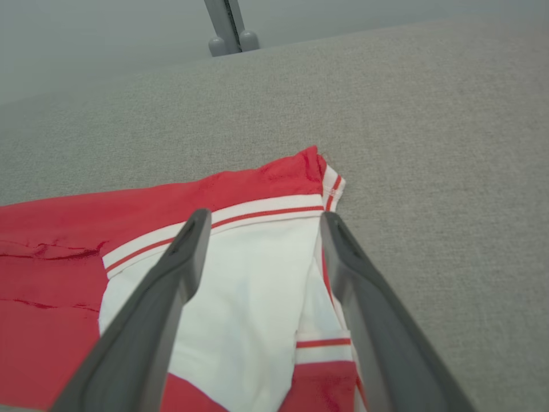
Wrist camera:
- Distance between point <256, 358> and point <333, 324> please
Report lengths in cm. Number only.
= 4.8
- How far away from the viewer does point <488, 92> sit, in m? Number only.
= 0.241
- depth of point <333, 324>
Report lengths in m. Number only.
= 0.162
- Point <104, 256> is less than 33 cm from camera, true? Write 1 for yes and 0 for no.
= 1
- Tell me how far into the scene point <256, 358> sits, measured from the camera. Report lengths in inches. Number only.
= 6.4
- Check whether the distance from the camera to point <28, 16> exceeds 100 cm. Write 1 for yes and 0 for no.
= 0
